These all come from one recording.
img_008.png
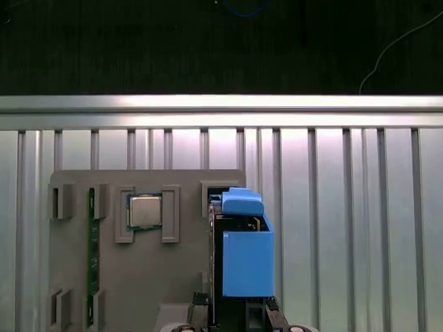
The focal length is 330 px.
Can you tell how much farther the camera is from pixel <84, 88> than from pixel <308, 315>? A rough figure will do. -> Estimated 79 cm.
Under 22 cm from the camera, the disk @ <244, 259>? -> Yes.
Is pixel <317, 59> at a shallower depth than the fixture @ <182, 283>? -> No.
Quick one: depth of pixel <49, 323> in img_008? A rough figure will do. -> About 31 cm.
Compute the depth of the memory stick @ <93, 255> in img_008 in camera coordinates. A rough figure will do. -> Looks like 32 cm.
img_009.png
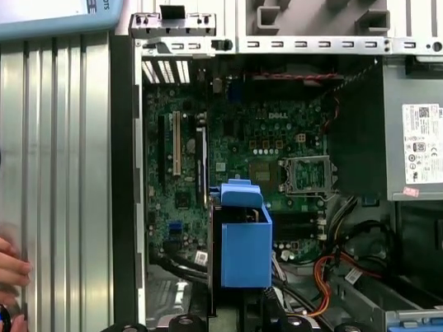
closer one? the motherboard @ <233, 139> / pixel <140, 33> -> Pixel <140, 33> is closer to the camera.
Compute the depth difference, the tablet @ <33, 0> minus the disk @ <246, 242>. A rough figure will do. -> I'd say 30 cm.
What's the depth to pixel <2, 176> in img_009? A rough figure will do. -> Looks like 45 cm.
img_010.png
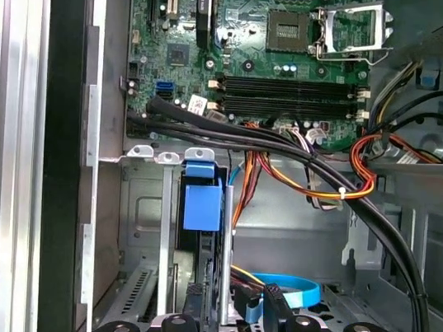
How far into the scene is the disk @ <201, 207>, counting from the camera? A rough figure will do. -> I'd estimate 19 cm.
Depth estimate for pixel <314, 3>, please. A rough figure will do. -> It's about 33 cm away.
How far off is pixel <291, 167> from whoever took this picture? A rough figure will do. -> It's 35 cm away.
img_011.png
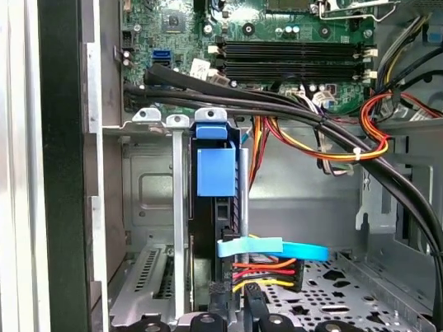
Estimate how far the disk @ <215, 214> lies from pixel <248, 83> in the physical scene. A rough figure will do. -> roughly 17 cm
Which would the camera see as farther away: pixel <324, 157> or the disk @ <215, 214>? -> Pixel <324, 157>, I'd say.
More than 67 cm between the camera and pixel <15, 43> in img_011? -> No.
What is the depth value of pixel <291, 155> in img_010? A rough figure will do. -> 28 cm, roughly.
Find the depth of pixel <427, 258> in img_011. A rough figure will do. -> Looks like 25 cm.
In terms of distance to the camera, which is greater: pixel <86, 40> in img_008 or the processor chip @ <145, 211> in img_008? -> The farther one is pixel <86, 40> in img_008.
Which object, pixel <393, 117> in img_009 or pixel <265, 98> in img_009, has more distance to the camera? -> Pixel <265, 98> in img_009 is the more distant one.
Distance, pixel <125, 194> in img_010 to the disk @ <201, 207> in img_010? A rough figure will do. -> It comes to 17 cm.
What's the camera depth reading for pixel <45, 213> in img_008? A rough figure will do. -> About 34 cm from the camera.
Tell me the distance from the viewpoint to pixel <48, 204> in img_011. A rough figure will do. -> Maybe 16 cm.
